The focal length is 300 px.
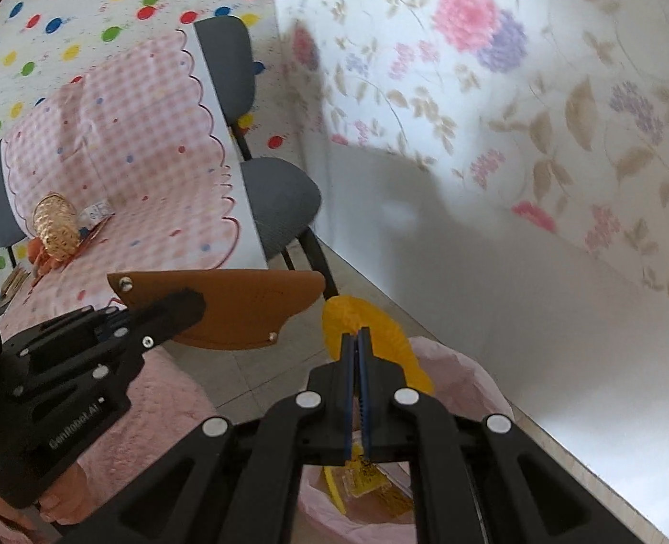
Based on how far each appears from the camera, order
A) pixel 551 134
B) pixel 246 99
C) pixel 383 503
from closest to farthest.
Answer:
pixel 551 134
pixel 383 503
pixel 246 99

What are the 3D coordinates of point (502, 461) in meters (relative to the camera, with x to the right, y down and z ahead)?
(0.038, 0.044, 0.050)

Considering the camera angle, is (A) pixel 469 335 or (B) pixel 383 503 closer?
(B) pixel 383 503

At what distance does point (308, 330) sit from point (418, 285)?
0.328 meters

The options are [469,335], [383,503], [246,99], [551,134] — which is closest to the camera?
[551,134]

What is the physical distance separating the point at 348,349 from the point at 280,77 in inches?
34.95

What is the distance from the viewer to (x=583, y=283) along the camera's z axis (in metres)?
0.290

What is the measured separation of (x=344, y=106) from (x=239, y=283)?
576 millimetres

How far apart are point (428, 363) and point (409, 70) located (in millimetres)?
453

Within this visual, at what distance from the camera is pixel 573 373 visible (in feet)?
1.131

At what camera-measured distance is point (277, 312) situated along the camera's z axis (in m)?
0.188

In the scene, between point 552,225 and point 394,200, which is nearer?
point 552,225

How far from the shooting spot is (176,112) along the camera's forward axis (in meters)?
0.464

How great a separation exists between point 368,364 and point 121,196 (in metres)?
0.647

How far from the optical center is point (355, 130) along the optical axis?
23.69 inches

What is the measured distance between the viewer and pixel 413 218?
575mm

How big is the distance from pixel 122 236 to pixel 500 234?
1.891 feet

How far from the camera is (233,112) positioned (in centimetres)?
50.3

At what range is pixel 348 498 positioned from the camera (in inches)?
11.57

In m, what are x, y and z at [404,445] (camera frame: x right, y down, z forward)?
(0.018, 0.045, 0.065)

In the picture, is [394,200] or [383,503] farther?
[394,200]

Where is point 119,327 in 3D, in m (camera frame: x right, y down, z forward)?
(-0.097, 0.025, 0.105)

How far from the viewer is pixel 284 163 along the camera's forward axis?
436 millimetres
